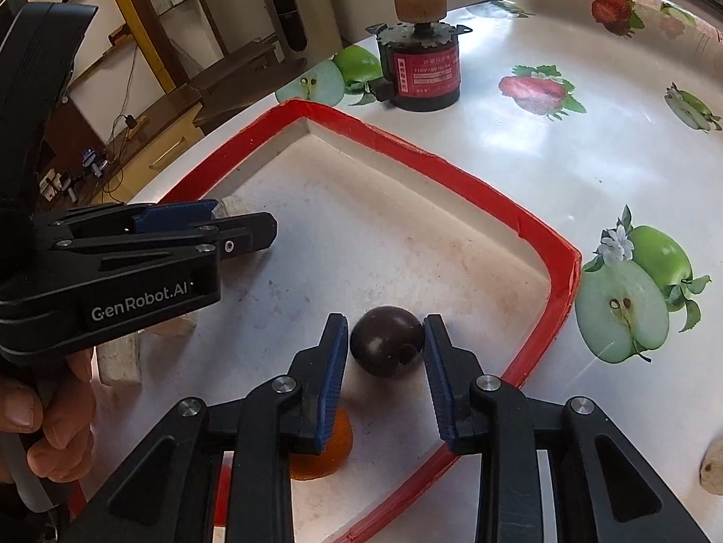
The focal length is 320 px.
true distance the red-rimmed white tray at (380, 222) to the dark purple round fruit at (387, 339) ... 0.07 m
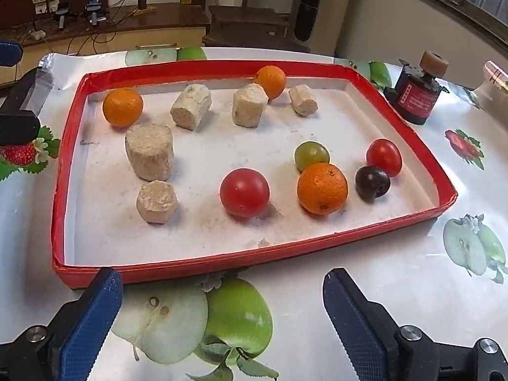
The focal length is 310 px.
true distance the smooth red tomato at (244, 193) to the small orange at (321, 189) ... 0.05 m
